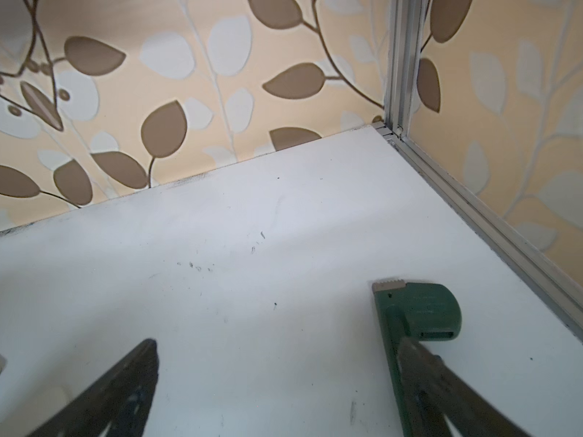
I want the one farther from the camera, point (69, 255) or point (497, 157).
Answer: Point (69, 255).
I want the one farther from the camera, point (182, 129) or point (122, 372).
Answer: Point (182, 129).
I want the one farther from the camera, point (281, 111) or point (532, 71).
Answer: Point (281, 111).
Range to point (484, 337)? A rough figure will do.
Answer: Around 208 mm.
